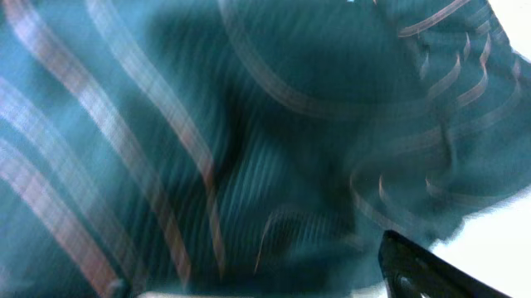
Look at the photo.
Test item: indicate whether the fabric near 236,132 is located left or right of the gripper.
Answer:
left
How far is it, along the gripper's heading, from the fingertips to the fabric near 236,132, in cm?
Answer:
2.8 cm
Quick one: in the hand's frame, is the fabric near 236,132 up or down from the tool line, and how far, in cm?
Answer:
up 3.1 cm
